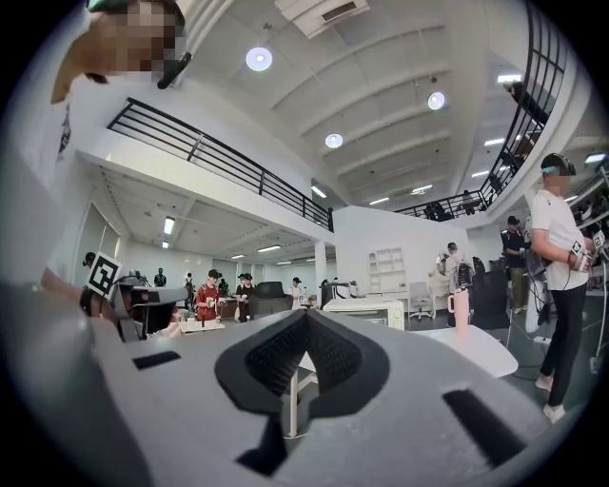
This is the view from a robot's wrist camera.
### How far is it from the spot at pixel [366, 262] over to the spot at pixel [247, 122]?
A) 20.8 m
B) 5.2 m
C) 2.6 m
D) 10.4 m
B

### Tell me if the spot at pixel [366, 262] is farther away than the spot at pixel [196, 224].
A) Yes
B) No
A

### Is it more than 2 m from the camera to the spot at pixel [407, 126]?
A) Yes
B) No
A

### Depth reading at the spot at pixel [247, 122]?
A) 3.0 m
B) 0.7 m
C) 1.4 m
A

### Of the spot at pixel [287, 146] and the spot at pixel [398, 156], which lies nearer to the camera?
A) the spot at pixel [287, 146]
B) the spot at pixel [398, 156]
A

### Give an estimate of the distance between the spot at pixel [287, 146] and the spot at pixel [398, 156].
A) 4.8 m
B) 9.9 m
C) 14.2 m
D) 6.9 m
A

